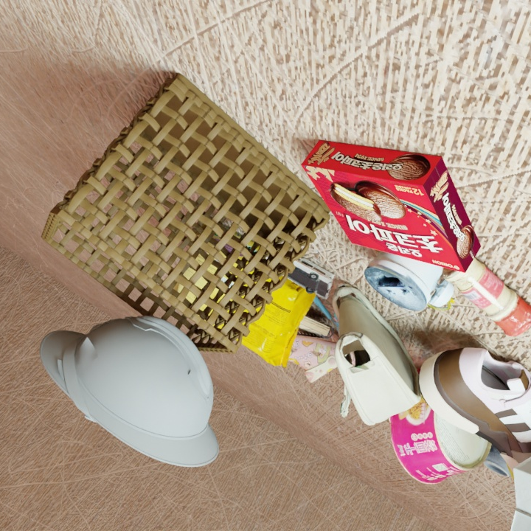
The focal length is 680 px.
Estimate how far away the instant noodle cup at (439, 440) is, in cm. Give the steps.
Opposite edges: (390, 417), (470, 469)
Actual size ≈ 14.7 cm
Size in pixels = √((470 - 390)² + (469 - 417)²) = 95 px
Distance = focal length · actual size / size in pixels = 680 · 14.7 / 95 = 105.2 cm
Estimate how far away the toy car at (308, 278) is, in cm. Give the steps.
Opposite edges: (293, 263), (332, 285)
Actual size ≈ 6.9 cm
Size in pixels = √((332 - 293)² + (285 - 263)²) = 45 px
Distance = focal length · actual size / size in pixels = 680 · 6.9 / 45 = 104.3 cm
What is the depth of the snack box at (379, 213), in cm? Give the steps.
Opposite edges: (307, 176), (469, 219)
Actual size ≈ 17.3 cm
Size in pixels = √((469 - 307)² + (219 - 176)²) = 168 px
Distance = focal length · actual size / size in pixels = 680 · 17.3 / 168 = 70.0 cm
